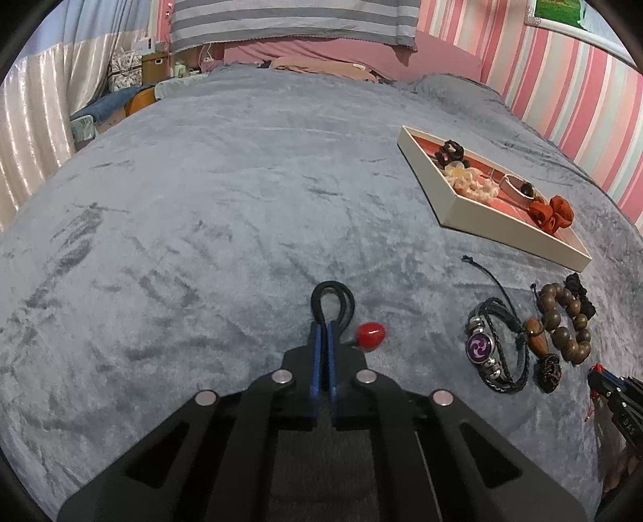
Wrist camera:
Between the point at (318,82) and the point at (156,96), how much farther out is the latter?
30.4 cm
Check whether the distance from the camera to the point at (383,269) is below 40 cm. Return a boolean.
true
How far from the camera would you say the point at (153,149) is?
25.5 cm
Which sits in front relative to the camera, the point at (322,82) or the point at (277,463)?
the point at (277,463)
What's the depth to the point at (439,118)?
74.3 cm
